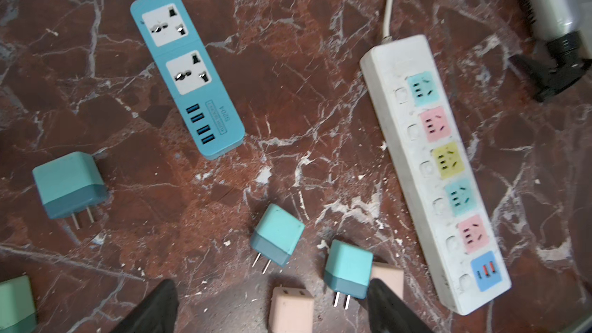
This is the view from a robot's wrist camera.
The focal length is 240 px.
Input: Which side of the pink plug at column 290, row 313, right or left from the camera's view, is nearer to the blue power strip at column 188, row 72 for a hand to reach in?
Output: left
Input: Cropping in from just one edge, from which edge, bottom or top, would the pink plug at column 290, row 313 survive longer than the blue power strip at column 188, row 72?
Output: top
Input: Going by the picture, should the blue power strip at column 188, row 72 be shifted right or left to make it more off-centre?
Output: left
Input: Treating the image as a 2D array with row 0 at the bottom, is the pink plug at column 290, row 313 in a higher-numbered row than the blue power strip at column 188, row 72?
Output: no
